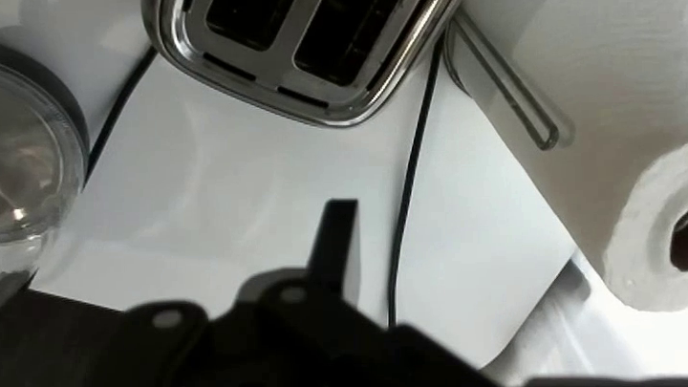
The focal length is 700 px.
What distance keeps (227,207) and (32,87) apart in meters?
0.194

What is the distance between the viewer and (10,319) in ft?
3.522

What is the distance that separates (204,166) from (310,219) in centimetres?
10.7

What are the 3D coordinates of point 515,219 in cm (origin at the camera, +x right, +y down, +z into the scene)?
(17.1, 2.6, 68.9)

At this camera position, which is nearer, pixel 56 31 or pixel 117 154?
pixel 56 31

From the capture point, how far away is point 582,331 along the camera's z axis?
73.6 centimetres

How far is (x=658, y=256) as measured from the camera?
1.145ft

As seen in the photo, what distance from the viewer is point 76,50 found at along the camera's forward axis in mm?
549

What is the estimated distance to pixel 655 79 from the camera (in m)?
0.349

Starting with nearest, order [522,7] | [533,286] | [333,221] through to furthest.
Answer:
[333,221]
[522,7]
[533,286]

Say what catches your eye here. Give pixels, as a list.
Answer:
- black cord (416,154)

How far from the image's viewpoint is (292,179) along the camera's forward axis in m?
0.630

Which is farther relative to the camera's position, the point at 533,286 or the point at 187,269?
the point at 533,286

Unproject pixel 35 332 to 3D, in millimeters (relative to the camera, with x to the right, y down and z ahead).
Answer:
(-444, 199, 1091)

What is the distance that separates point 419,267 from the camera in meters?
0.705

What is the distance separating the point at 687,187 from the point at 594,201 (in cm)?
4.5

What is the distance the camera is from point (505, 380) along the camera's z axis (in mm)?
788

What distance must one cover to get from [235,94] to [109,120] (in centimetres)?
22.7
